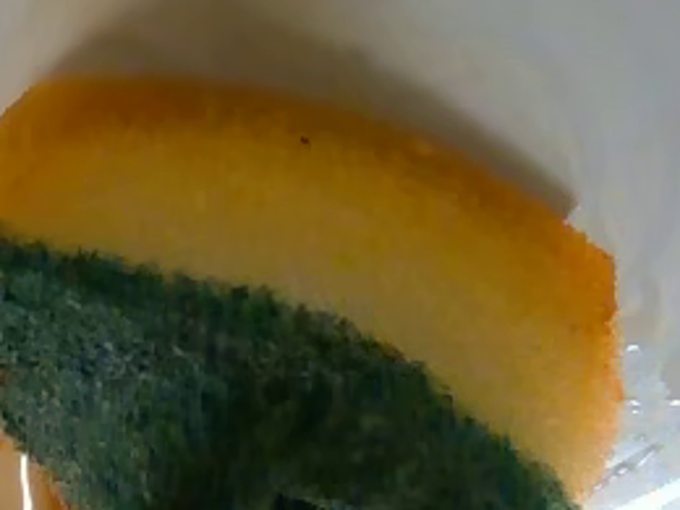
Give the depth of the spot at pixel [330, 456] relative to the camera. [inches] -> roughly 2.7 in
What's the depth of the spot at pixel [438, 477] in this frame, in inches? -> roughly 2.8 in
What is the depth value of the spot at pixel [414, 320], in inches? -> roughly 2.7 in
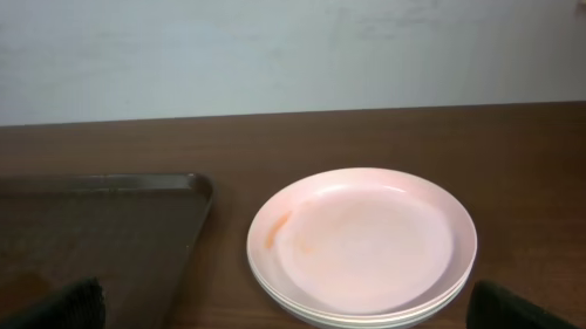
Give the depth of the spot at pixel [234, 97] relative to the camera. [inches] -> roughly 24.4 in
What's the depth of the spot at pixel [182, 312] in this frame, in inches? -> roughly 11.8 in
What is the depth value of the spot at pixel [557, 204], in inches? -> roughly 14.9 in
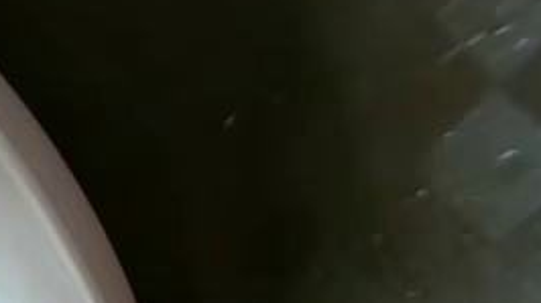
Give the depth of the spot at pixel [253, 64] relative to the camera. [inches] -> roughly 3.0 in
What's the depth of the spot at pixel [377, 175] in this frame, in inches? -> roughly 3.1 in
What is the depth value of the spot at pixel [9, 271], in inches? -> roughly 3.5 in
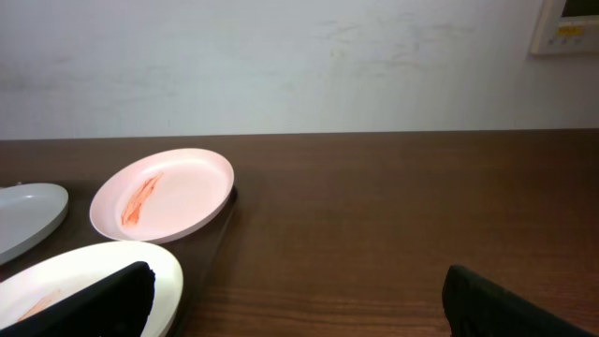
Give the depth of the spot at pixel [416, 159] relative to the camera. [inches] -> roughly 19.9 in
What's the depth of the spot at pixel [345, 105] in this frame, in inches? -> roughly 23.2 in
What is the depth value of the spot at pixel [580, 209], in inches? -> roughly 14.6 in
